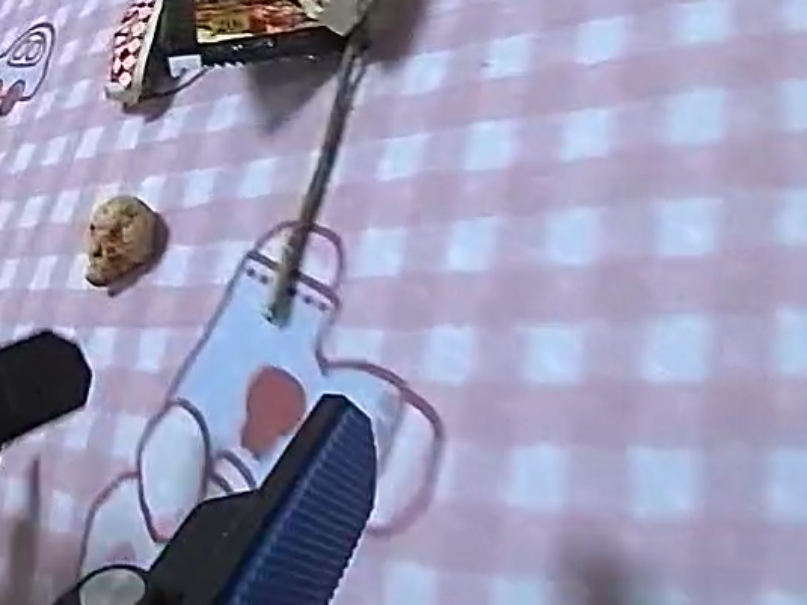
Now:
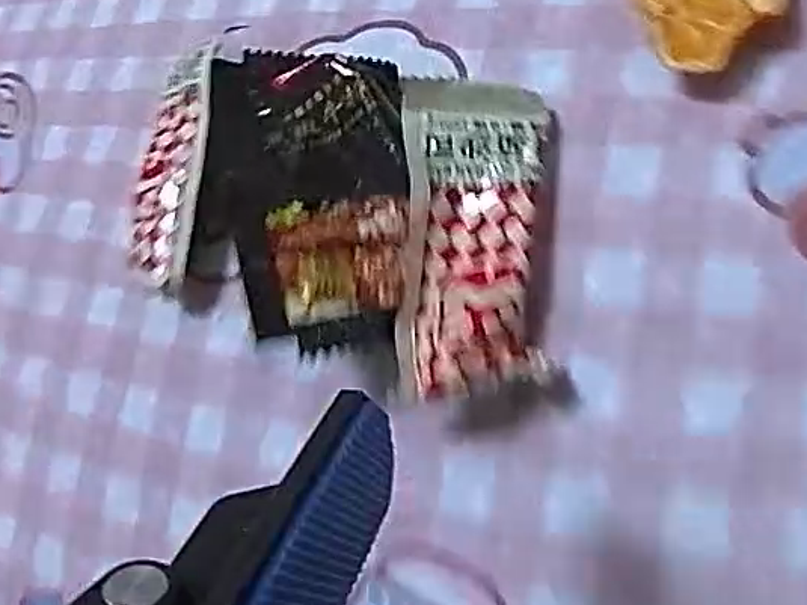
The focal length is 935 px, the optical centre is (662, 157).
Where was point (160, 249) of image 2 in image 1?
[128, 63]
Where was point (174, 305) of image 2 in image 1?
[140, 120]
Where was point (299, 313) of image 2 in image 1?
[205, 36]
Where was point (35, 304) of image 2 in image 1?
[40, 161]
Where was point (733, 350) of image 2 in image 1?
[527, 16]
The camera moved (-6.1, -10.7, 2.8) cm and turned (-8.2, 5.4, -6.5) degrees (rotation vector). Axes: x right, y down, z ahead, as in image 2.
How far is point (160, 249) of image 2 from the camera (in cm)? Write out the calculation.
In image 1: (128, 63)
Lens distortion: too large to triangulate
Depth by eye ≈ 20.4 cm
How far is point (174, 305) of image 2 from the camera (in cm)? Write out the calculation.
In image 1: (140, 120)
Lens distortion: too large to triangulate
Depth by eye ≈ 21.6 cm
